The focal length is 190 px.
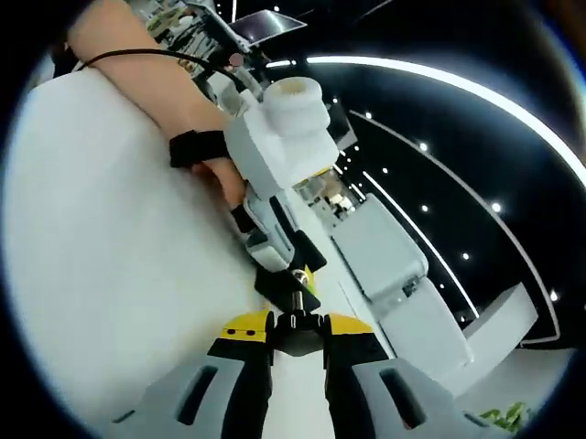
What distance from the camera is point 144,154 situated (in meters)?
0.107

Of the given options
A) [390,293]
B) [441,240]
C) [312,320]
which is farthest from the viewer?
[441,240]

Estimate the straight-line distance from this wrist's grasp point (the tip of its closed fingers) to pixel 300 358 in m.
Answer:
0.065

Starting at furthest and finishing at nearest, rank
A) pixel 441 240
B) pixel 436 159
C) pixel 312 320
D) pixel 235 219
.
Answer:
pixel 441 240 > pixel 436 159 > pixel 235 219 > pixel 312 320

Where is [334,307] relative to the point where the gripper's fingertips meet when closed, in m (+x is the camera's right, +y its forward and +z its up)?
(0.044, 0.174, -0.094)

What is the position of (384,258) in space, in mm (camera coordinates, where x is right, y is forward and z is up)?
(322, 702, -151)

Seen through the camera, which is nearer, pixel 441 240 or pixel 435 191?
pixel 435 191

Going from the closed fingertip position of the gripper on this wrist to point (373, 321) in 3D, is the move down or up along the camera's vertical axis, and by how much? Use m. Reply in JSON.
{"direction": "down", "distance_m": 0.274}

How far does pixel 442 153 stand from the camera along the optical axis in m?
2.478

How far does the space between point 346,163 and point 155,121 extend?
5361 mm

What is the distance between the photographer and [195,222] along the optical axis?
0.432 feet

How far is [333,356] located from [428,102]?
332.1cm

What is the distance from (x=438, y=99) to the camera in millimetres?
1841

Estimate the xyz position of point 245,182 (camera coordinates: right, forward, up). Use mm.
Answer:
(-42, 139, 28)

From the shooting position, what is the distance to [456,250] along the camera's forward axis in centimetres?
341.0

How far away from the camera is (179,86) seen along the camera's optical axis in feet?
0.384

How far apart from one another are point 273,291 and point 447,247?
5.133 meters

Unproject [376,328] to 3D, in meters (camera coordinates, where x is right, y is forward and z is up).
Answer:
(0.239, 0.515, -0.349)

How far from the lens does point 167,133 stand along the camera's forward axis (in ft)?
0.454

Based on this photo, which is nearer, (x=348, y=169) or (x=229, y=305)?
(x=229, y=305)

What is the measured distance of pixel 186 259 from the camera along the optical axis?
0.338ft

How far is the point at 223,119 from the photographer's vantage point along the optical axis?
5.54 inches

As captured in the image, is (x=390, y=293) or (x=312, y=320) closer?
(x=312, y=320)

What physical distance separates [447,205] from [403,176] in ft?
4.579

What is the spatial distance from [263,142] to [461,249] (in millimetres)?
4804

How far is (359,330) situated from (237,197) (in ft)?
0.398

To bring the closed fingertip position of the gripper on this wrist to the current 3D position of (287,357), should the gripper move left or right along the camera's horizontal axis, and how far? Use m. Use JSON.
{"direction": "left", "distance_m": 0.023}
